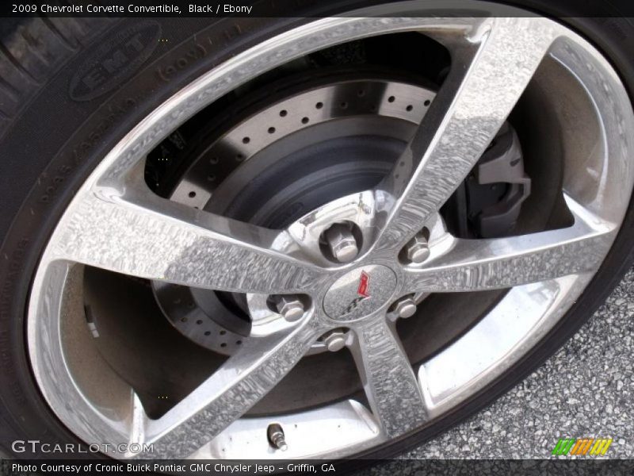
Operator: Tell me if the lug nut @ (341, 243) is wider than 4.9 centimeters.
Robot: No
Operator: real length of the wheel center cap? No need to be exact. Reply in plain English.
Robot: I'd put the wheel center cap at 6 centimeters.
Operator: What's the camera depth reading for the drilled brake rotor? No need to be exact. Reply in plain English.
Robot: It's about 105 centimeters away.
